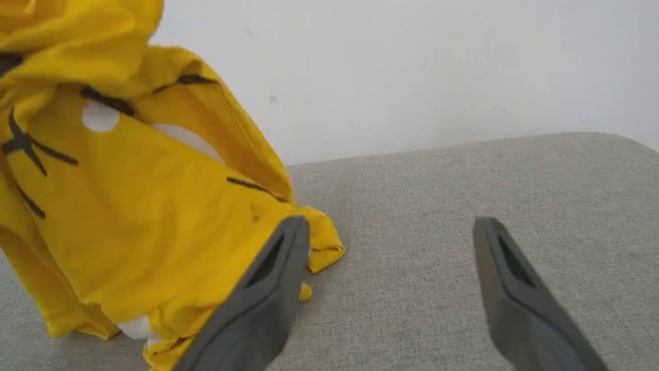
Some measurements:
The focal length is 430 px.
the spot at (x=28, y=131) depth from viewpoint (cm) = 22.1
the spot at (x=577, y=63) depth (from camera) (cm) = 53.4
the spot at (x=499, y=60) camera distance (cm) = 54.3
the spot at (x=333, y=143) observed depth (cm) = 62.6
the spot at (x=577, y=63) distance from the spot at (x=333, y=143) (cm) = 35.1
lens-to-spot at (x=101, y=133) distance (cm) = 23.6
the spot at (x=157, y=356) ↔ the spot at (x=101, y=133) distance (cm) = 12.4
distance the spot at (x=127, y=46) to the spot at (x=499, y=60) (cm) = 46.1
